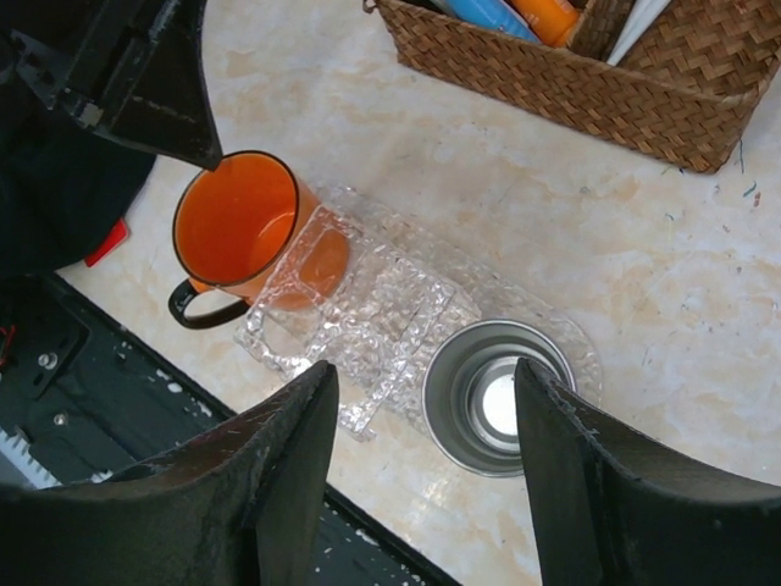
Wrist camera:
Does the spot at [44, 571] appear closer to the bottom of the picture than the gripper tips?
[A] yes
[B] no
A
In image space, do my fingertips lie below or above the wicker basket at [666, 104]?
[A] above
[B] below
B
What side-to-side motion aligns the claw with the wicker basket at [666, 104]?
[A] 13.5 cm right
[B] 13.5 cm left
A
